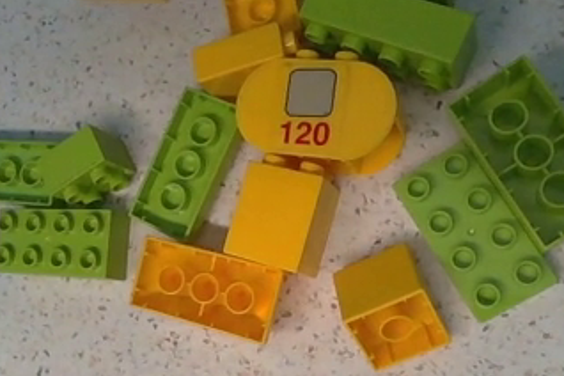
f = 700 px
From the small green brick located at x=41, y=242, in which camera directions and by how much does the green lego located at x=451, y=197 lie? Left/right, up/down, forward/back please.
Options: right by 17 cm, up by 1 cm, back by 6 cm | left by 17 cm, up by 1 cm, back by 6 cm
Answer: right by 17 cm, up by 1 cm, back by 6 cm
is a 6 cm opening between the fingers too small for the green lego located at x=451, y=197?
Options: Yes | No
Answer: No
